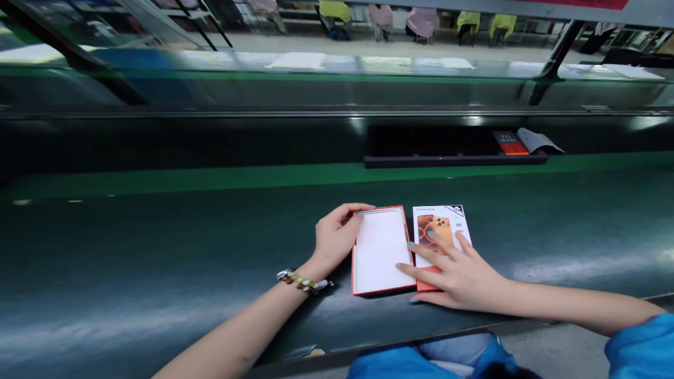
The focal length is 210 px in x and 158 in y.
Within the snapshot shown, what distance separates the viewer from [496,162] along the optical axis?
1.438 ft

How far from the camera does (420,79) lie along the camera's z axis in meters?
1.104

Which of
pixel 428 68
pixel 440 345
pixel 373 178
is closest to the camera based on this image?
pixel 440 345

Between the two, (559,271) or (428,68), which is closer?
(559,271)

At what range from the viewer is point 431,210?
343mm

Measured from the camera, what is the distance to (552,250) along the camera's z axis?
256mm

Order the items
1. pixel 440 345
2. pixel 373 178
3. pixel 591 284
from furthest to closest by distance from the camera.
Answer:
pixel 373 178
pixel 440 345
pixel 591 284

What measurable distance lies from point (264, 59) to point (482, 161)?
1.279 metres

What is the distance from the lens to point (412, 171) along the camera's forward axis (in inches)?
19.74

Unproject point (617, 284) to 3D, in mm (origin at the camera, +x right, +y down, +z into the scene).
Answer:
(440, 213, 178)

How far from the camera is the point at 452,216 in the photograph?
1.053ft

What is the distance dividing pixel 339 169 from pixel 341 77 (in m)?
0.824

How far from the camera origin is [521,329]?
0.591m

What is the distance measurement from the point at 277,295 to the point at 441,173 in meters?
0.414

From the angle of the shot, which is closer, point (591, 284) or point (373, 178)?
point (591, 284)

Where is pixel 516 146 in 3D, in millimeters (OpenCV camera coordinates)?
(469, -173, 465)

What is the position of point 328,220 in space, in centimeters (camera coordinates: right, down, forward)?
(-1.2, 6.3, 36.1)

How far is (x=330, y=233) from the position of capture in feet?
1.144

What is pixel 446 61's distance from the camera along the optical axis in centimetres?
111.0

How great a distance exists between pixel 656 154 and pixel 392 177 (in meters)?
0.817

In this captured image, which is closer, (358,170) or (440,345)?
(440,345)

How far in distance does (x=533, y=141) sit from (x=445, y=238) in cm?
52.6

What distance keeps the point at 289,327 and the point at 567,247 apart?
485 millimetres
